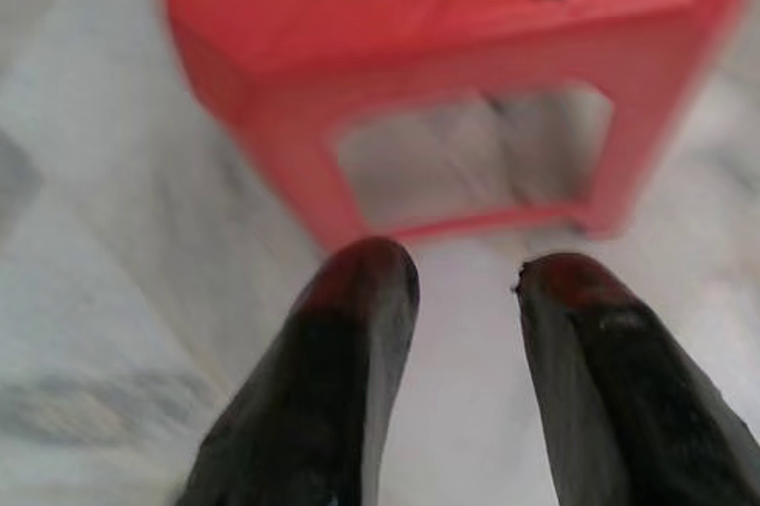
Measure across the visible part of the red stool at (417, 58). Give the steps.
Real size ≈ 23.5 cm
Opposite edges: (182, 58), (711, 58)
Size in pixels = 711 - 182 = 529 px
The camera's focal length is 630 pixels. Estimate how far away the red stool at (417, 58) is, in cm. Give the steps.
Depth = focal length · real size / size in pixels = 630 · 23.5 / 529 = 28.0 cm
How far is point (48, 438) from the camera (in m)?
0.69
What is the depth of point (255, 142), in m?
0.31
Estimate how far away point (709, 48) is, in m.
0.28
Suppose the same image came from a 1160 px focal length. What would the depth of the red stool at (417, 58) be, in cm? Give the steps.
Depth = focal length · real size / size in pixels = 1160 · 23.5 / 529 = 51.5 cm
